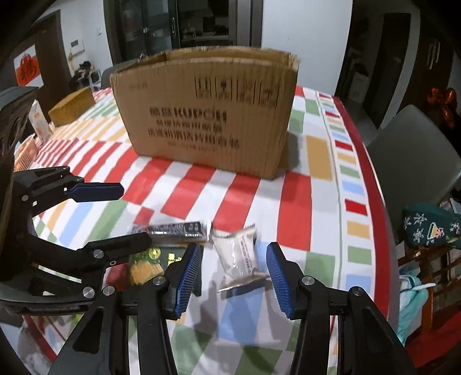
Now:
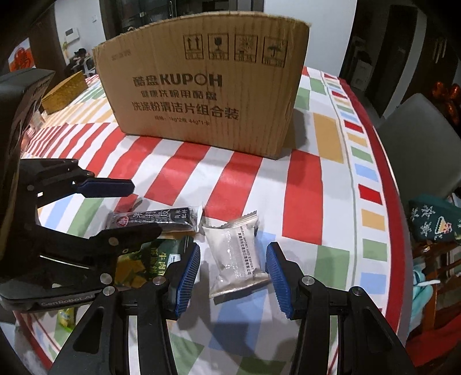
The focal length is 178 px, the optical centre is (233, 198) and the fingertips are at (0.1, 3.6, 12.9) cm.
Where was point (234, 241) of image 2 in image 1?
[237, 247]
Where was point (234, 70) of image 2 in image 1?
[236, 109]
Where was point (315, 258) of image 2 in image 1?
[305, 263]
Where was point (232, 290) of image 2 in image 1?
[236, 286]
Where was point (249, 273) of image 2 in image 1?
[249, 272]
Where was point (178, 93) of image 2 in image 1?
[189, 124]
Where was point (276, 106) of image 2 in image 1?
[270, 138]
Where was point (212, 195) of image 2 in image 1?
[218, 211]
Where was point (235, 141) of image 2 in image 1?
[237, 165]
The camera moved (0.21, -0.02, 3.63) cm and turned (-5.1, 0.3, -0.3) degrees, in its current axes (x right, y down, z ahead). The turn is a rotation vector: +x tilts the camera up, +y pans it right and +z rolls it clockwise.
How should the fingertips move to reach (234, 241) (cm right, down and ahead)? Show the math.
Same point in image 1: (237, 247)
Lens distortion: too large to triangulate
Depth by eye ≈ 12.3 cm
Right of the camera = (x - centre x) * depth / focal length = (234 - 233) * 12.3 / 178 = 0.1 cm
Down from the camera = (y - centre y) * depth / focal length = (241 - 198) * 12.3 / 178 = 3.0 cm
From the fingertips = (right, down, depth) - fingertips = (0.1, 3.0, 12.3) - (0.1, 3.6, 12.9) = (0.0, -0.6, -0.6) cm
Would the fingertips close on that exact spot? yes
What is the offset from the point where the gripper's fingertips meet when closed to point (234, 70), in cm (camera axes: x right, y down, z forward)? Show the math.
Same point in image 1: (236, 109)
Lens distortion: too large to triangulate
Depth by eye ≈ 11.4 cm
Right of the camera ≈ 0.1 cm
Down from the camera ≈ -10.1 cm
From the fingertips = (right, down, depth) - fingertips = (0.1, -10.1, 11.4) - (0.1, 3.6, 12.9) = (0.0, -13.7, -1.5) cm
Would the fingertips close on that exact spot? no
